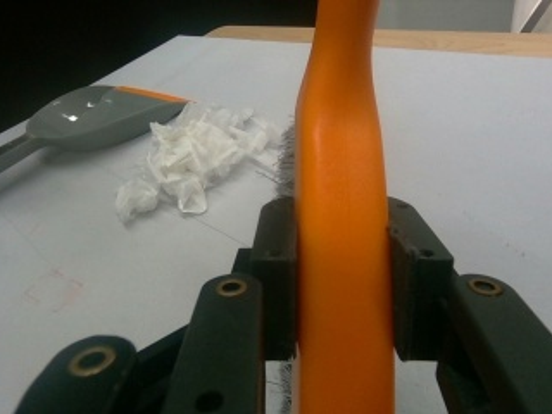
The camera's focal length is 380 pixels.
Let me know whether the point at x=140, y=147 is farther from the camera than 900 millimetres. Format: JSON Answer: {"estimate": false}
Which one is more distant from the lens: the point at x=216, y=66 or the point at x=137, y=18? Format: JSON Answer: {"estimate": "point at x=137, y=18"}
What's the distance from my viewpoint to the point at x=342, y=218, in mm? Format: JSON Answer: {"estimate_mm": 86}
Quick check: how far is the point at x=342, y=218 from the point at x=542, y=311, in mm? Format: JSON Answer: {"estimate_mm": 150}
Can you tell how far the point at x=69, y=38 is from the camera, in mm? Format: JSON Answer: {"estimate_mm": 592}
